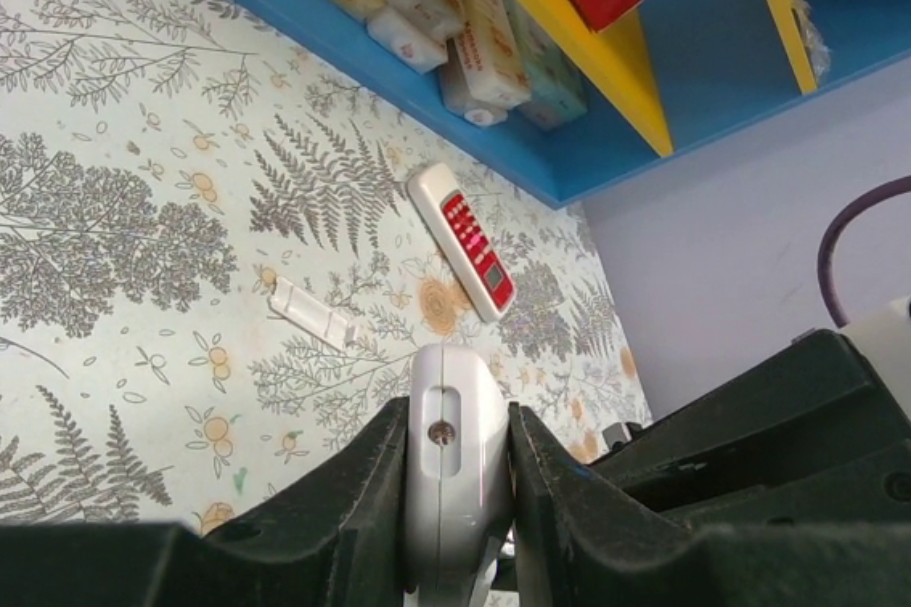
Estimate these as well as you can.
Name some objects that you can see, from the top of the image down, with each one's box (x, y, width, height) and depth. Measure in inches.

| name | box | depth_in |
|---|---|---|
| small white plastic object | [366, 6, 82, 68] | 18.6 |
| small white plastic object | [439, 50, 69, 77] | 21.2 |
| small white plastic object | [406, 162, 110, 161] | 19.2 |
| small white plastic object | [268, 276, 92, 76] | 14.2 |

